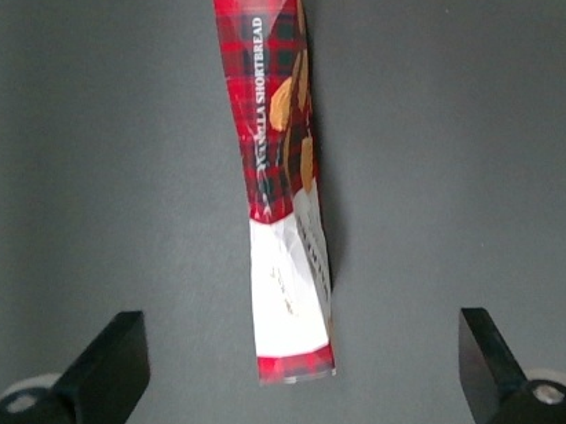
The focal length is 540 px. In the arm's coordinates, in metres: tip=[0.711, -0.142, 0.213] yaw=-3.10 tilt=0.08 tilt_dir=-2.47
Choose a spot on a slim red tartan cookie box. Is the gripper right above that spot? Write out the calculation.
Slim red tartan cookie box: pixel (259, 13)
Spot straight below the gripper: (300, 208)
Error right in the picture ~ -0.017 m
Error up in the picture ~ 0.103 m
Picture right, in the arm's axes = (cos(yaw), sin(yaw)) = (cos(-3.10), sin(-3.10)) = (-0.999, -0.042)
Picture up, in the arm's axes = (-sin(yaw), cos(yaw)) = (0.042, -0.999)
Move = error right * picture right + error up * picture up = -0.017 * (-0.999, -0.042) + 0.103 * (0.042, -0.999) = (0.021, -0.102) m
New position = tip + move = (0.711, -0.142) + (0.021, -0.102) = (0.732, -0.244) m
Length of the move = sqrt(0.021**2 + (-0.102)**2) = 0.104 m
Lined up (within 0.02 m)? 0.104 >= 0.02, so no
